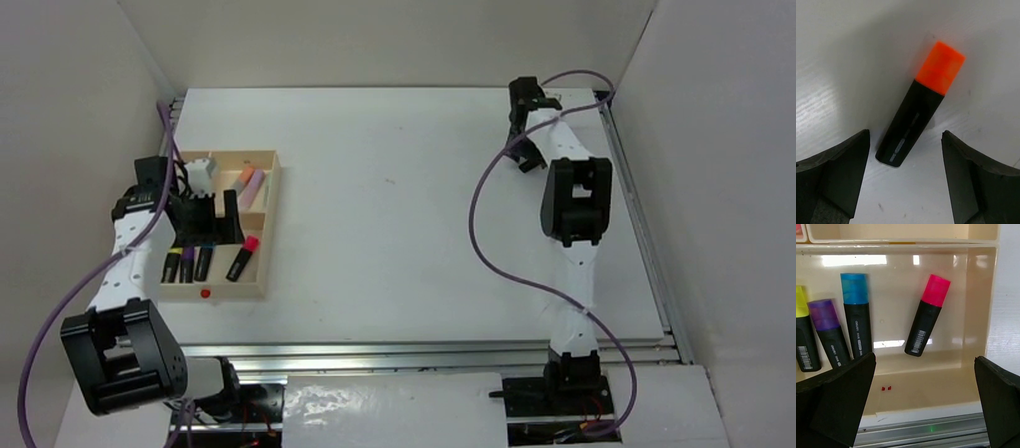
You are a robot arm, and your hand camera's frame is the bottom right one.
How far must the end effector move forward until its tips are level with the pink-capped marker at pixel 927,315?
7.8 cm.
